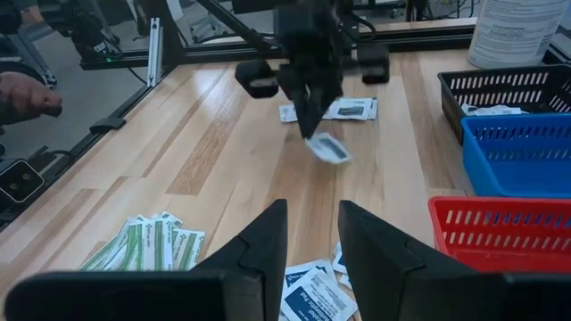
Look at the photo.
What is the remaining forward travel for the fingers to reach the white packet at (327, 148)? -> 24.9 cm
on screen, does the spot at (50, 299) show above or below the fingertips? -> Below
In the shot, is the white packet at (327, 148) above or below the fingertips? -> Above
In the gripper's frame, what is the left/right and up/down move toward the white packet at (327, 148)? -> Right by 4.1 cm, down by 5.7 cm
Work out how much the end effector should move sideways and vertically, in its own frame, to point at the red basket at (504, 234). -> Right by 16.9 cm, down by 8.4 cm
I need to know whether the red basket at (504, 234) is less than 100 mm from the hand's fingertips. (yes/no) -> No
